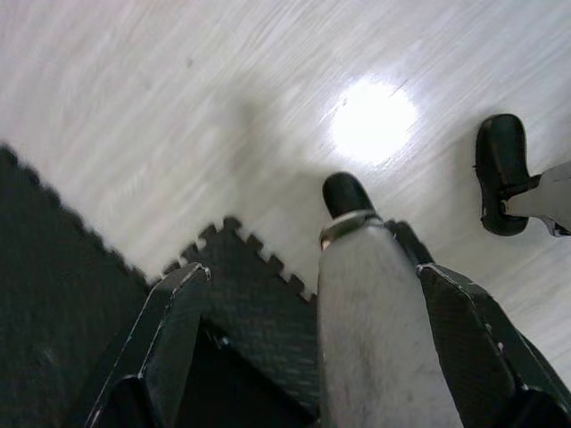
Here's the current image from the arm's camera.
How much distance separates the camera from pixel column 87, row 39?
58.8 centimetres.
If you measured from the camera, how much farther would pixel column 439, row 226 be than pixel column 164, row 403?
51.7 centimetres.
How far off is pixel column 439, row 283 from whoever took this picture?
9.9 centimetres.
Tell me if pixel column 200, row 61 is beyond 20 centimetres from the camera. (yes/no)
Yes.
